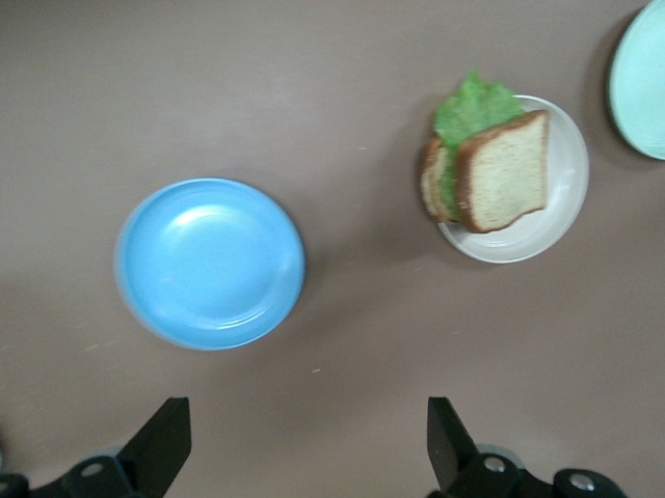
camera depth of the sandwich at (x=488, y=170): 413 mm
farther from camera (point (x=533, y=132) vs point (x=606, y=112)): point (x=606, y=112)
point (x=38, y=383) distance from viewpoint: 473 mm
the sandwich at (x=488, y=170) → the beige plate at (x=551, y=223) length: 159 mm
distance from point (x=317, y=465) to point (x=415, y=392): 170 mm
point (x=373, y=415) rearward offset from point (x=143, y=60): 139 mm
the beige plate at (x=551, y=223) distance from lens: 510 mm
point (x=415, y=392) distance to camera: 554 mm
